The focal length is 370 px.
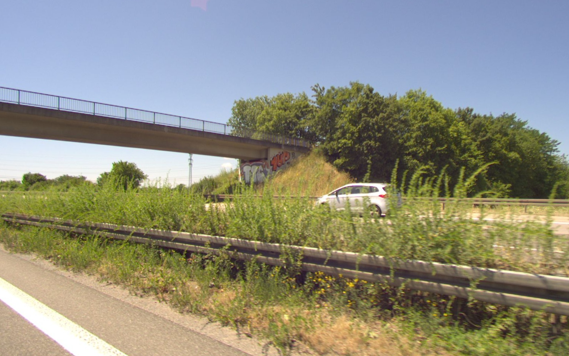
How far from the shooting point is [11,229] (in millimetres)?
12258

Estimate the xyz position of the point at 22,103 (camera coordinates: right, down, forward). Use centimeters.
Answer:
(-1810, -501, 2565)

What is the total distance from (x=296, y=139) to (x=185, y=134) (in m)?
22.0

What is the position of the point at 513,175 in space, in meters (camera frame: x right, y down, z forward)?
(36.52, -0.44, 60.01)

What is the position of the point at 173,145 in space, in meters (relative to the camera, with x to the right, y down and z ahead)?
(-10.48, -3.02, 35.29)

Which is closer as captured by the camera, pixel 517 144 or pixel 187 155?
pixel 187 155

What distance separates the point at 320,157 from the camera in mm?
43612

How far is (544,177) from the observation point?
7031cm

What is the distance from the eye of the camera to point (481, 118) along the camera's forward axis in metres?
60.0

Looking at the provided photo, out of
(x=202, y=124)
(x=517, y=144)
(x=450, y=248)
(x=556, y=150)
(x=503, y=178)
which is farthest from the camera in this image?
(x=556, y=150)

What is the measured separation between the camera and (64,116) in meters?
27.3

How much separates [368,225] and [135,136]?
105 feet

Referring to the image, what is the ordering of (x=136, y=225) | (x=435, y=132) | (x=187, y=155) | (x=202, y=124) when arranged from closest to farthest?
(x=136, y=225), (x=202, y=124), (x=187, y=155), (x=435, y=132)

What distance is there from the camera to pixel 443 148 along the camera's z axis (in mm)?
41039

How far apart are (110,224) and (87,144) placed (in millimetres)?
27206

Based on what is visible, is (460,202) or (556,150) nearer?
(460,202)

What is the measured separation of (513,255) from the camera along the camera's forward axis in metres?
3.07

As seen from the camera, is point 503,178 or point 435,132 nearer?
point 435,132

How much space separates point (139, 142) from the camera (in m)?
33.0

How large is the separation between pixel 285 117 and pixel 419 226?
50.4 meters

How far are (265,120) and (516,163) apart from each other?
40.8 m

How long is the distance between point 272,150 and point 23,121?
22.7 meters

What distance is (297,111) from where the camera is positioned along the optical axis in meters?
55.5
